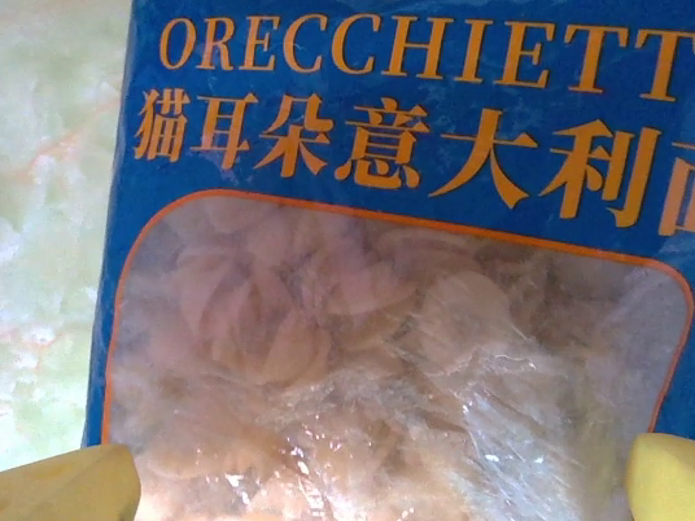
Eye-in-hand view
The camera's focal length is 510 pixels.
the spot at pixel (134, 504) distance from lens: 95 millimetres
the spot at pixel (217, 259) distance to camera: 110 millimetres
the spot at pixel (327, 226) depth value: 98 millimetres
